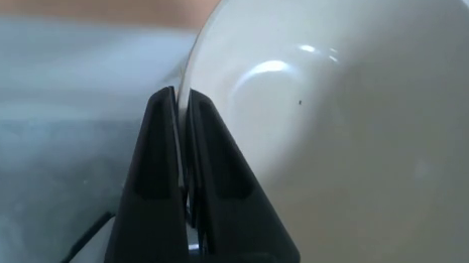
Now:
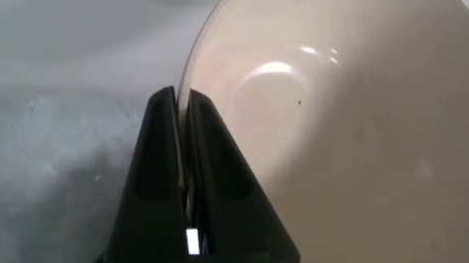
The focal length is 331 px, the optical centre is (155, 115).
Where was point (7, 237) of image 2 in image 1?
[16, 229]
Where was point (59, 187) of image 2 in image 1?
[57, 189]
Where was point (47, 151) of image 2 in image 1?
[48, 160]
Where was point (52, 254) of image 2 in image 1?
[52, 243]
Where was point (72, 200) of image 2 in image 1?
[67, 199]
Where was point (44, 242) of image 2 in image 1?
[46, 233]
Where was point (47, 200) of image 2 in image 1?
[48, 199]
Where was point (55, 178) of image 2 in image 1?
[54, 182]
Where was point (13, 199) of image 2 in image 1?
[21, 199]
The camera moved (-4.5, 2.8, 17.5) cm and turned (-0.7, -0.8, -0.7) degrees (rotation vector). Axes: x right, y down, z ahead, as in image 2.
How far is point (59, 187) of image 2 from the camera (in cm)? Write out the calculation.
Same point in image 1: (57, 189)
Lens distortion: small
Without the rotation = (57, 189) rotated by (0.7, 0.8, 0.7) degrees = (61, 183)
Shift in y = 183 - 187 = -4 px, too small to triangulate
Estimated depth ~ 69.6 cm
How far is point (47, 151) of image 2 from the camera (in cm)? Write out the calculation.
Same point in image 1: (48, 160)
Lens distortion: small
Without the rotation = (48, 160) rotated by (0.7, 0.8, 0.7) degrees = (53, 154)
Shift in x = 53 - 47 = 6 px, too small to triangulate
Estimated depth ~ 68.2 cm
